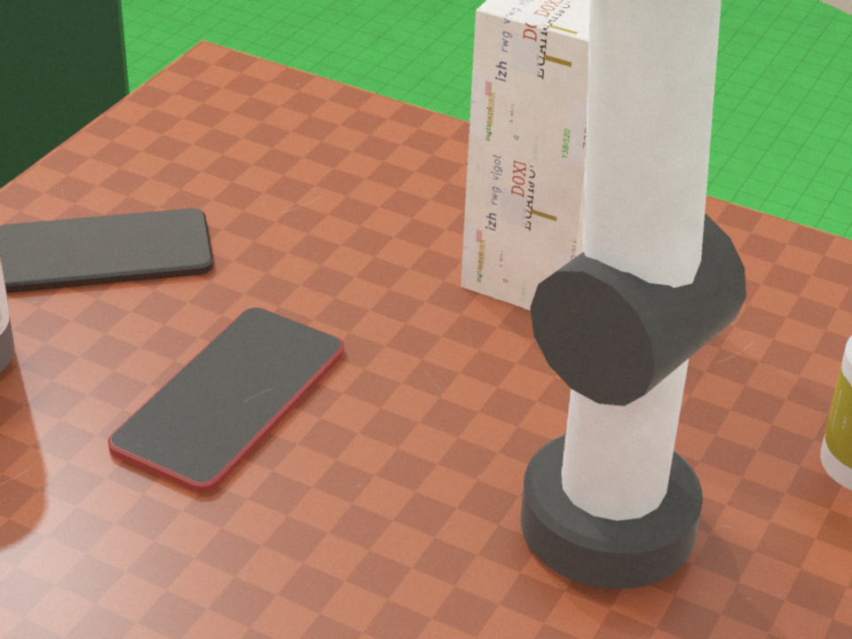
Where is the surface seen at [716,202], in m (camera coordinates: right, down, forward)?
(0.206, -0.083, 1.183)

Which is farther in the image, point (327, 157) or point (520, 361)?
point (327, 157)

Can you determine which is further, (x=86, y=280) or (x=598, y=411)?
(x=86, y=280)

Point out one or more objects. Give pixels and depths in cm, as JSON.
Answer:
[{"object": "box", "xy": [525, 145], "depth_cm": 100.7}]

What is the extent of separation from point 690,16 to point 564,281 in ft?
0.486

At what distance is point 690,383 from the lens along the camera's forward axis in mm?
1027

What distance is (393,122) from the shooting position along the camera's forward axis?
1.254 metres

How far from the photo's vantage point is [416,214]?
1161 mm

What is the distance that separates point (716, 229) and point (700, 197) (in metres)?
0.050

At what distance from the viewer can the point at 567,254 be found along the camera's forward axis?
1.038 m

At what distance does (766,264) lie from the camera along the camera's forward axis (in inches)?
44.39

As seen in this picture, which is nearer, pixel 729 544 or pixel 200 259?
pixel 729 544

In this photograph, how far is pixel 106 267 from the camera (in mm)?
1088

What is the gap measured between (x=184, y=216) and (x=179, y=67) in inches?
8.53

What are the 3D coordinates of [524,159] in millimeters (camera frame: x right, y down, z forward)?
(60, -97, 1013)

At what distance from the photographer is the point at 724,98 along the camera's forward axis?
10.228 feet

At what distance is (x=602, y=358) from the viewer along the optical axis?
2.642ft

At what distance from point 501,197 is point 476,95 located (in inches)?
2.75
